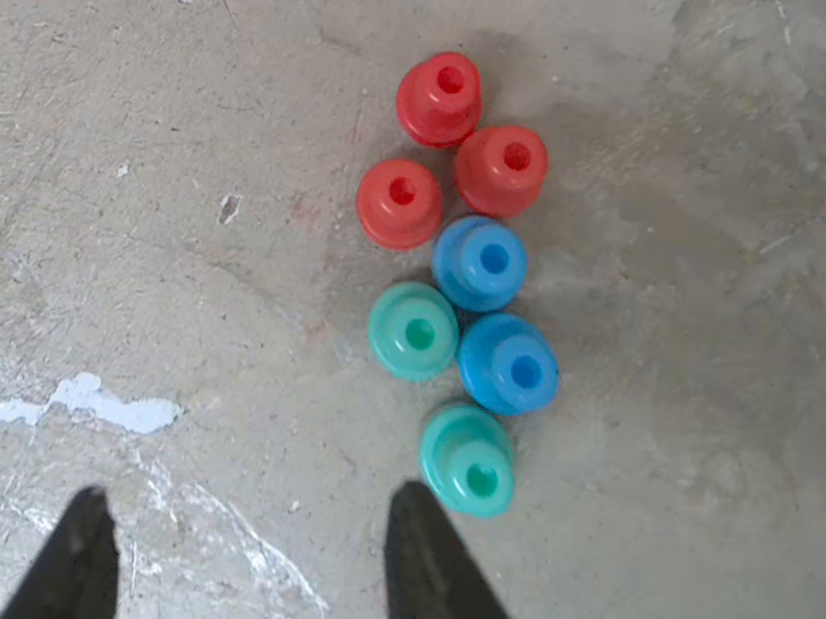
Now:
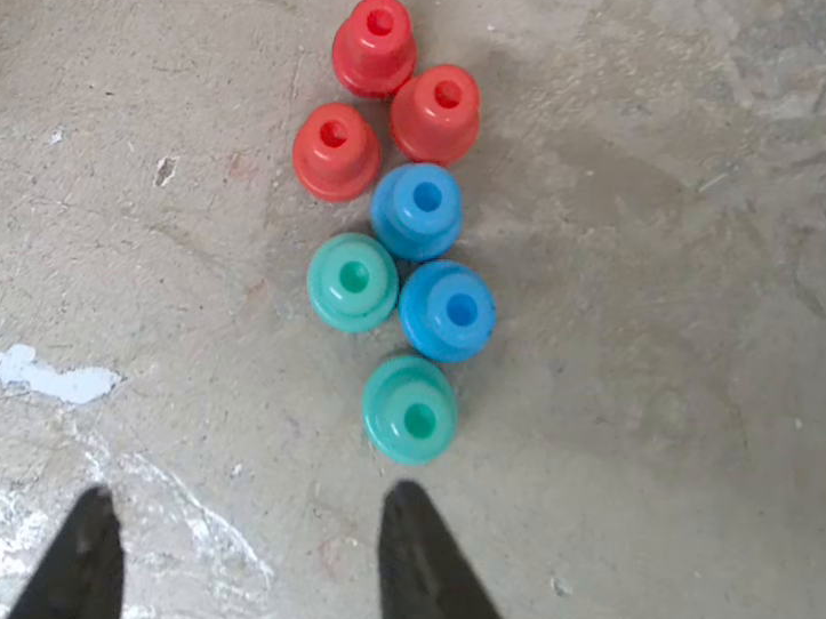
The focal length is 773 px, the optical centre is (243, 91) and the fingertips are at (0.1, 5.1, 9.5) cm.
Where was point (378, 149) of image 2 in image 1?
[441, 199]
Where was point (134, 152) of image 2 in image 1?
[198, 189]
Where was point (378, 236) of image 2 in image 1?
[440, 287]
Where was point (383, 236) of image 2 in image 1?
[444, 288]
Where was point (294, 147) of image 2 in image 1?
[358, 194]
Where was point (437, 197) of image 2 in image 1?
[505, 259]
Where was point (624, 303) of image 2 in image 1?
[681, 361]
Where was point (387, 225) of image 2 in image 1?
[450, 278]
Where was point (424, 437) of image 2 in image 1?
[486, 496]
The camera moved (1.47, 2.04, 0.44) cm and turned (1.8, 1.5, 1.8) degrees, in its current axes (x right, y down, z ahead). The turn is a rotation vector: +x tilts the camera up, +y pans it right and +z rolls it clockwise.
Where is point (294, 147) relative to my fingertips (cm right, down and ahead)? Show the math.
In image 1: (358, 194)
Lens distortion: small
Corrected for the turn = (358, 194) rotated by (-1.8, -1.5, -1.8) degrees = (341, 215)
Parallax in y = 215 - 147 = 68 px
Pixels from centre = 215 - 91 = 124 px
Depth = (focal length * move down - pixels from centre * move ahead) / parallax = (773 * 2.04 - 124 * 0.44) / 68 = (1576.92 - 54.56) / 68 = 1522.36 / 68 = 22.4 cm
Right of the camera = (x - centre x) * depth / focal length = (294 - 243) * 22.4 / 773 = 1.5 cm
Down from the camera = (y - centre y) * depth / focal length = (147 - 91) * 22.4 / 773 = 1.6 cm
Offset = (right, down, depth) - fingertips = (1.5, 1.6, 22.4) - (0.1, 5.1, 9.5) = (1.4, -3.5, 12.9) cm
Is that point where the fingertips would close? no
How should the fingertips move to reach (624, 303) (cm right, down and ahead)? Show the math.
In image 1: (681, 361)
Lens distortion: small
Corrected for the turn = (681, 361) rotated by (-1.8, -1.5, -1.8) degrees = (668, 371)
Parallax in y = 371 - 303 = 68 px
Pixels from centre = 371 - 91 = 280 px
Depth = (focal length * move down - pixels from centre * move ahead) / parallax = (773 * 2.04 - 280 * 0.44) / 68 = (1576.92 - 123.2) / 68 = 1453.72 / 68 = 21.4 cm
Right of the camera ≈ 10.6 cm
Down from the camera ≈ 5.5 cm
Offset = (right, down, depth) - fingertips = (10.6, 5.5, 21.4) - (0.1, 5.1, 9.5) = (10.5, 0.4, 11.9) cm
Is that point where the fingertips would close? no
